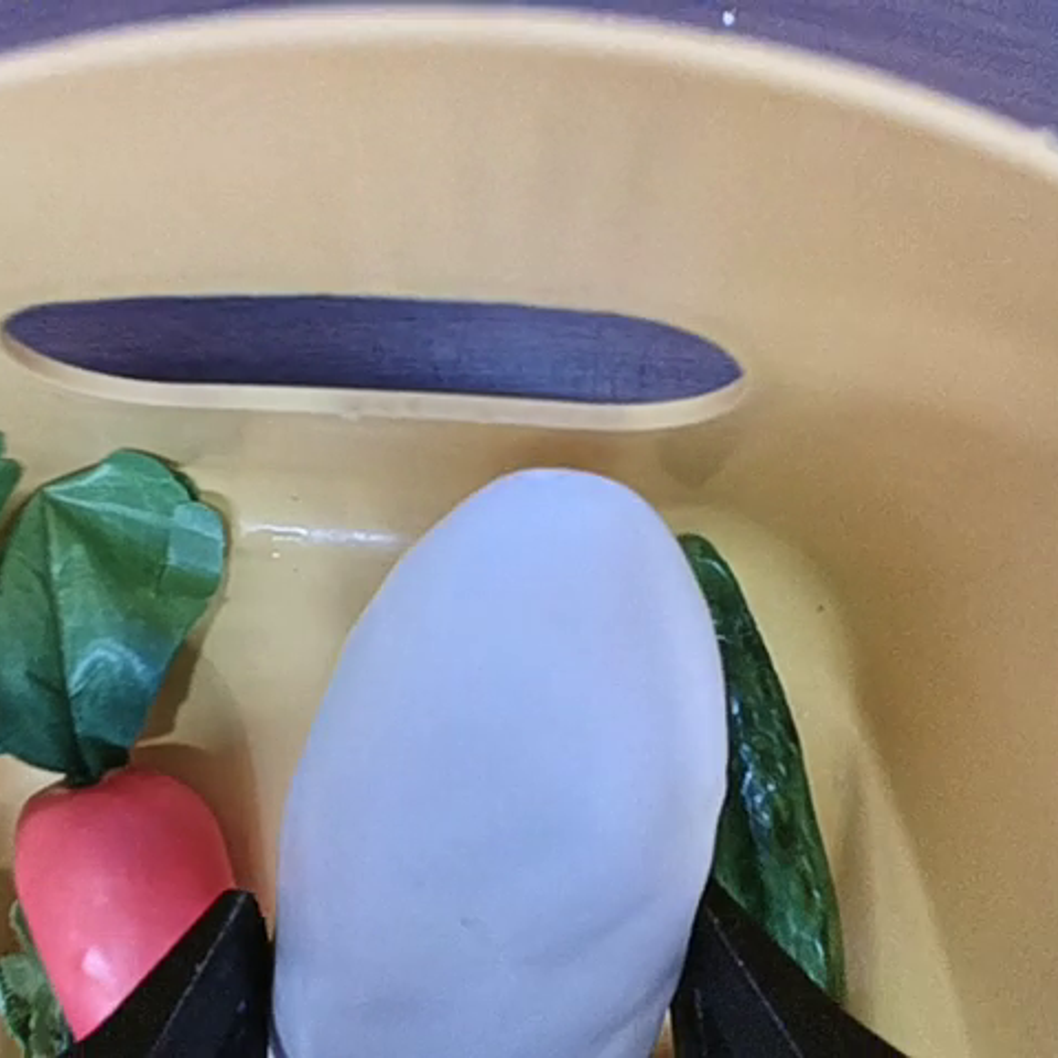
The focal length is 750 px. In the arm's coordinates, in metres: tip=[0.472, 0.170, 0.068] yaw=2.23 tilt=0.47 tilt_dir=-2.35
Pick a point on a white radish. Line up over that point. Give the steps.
White radish: at (497, 752)
Going straight down, the gripper lands at: (475, 924)
Offset right in the picture ≈ 0.005 m
Offset up in the picture ≈ 0.031 m
Picture right, in the arm's axes = (cos(yaw), sin(yaw)) = (cos(2.23), sin(2.23)) = (-0.612, 0.790)
Picture up, in the arm's axes = (-sin(yaw), cos(yaw)) = (-0.790, -0.612)
Move = offset right × picture right + offset up × picture up = 0.005 × (-0.612, 0.790) + 0.031 × (-0.790, -0.612) = (-0.028, -0.015) m
Target = tip + move = (0.472, 0.170) + (-0.028, -0.015) = (0.444, 0.155) m
Length of the move = √((-0.028)² + (-0.015)²) = 0.032 m
Lined up before the move (within 0.02 m)? 0.032 ≥ 0.02, so no
